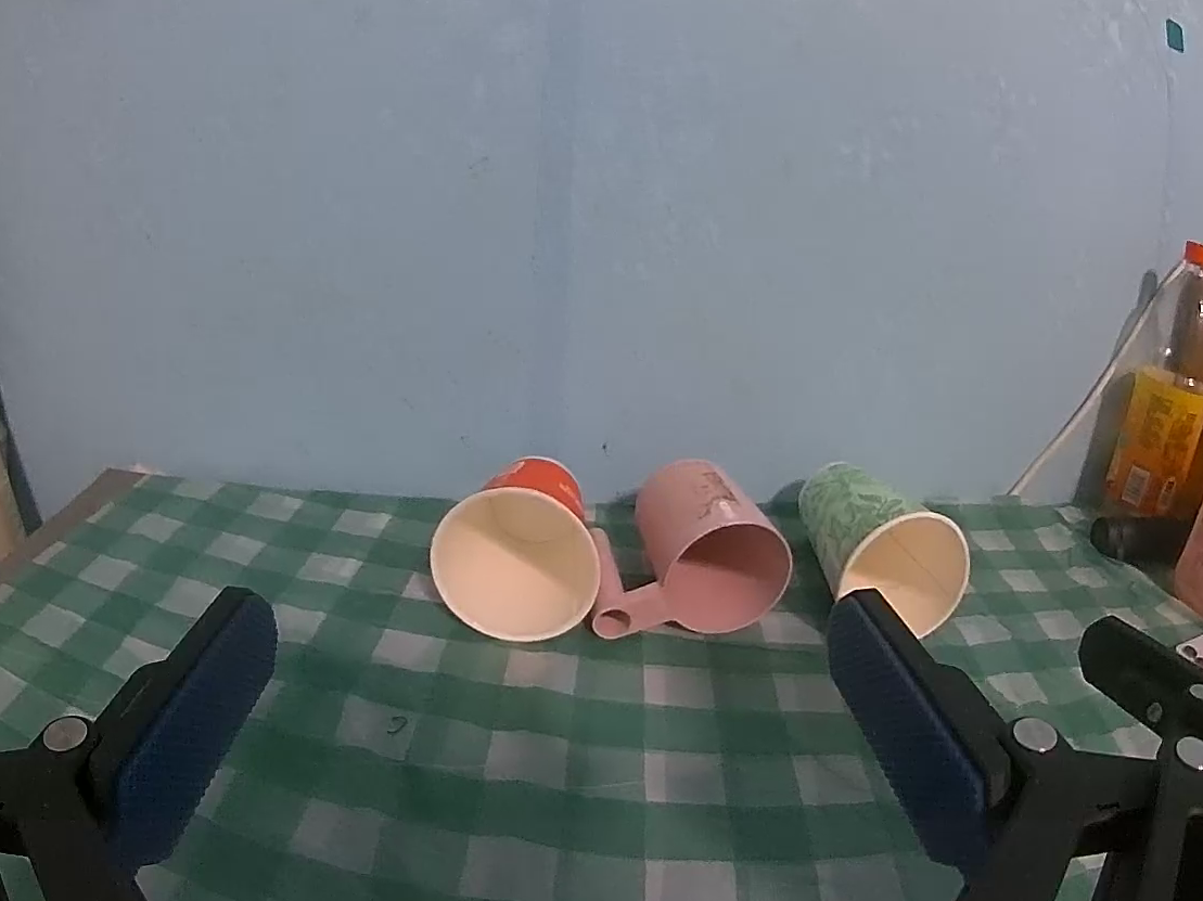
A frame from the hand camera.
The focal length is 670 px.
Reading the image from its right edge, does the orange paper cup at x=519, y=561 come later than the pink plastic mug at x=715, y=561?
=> yes
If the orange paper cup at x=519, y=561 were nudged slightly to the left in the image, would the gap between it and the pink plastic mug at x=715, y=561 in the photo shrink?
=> no
